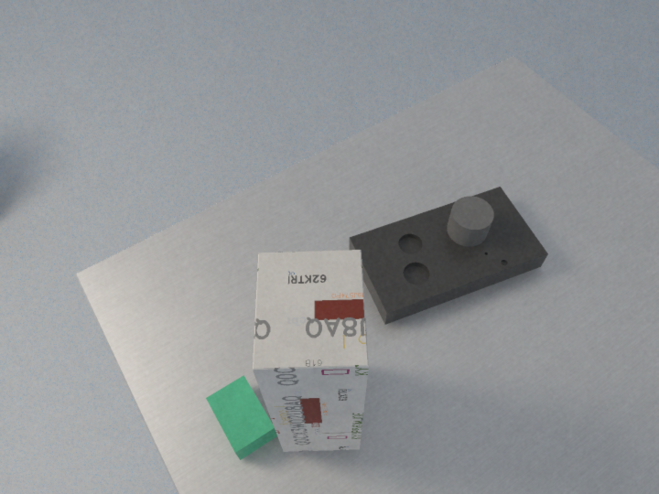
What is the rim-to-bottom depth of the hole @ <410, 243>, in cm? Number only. 0.8
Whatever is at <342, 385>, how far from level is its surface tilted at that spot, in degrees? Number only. 90
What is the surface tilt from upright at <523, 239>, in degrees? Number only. 90
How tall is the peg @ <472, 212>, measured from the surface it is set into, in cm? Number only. 3.7
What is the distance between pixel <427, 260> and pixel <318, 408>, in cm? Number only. 27.9
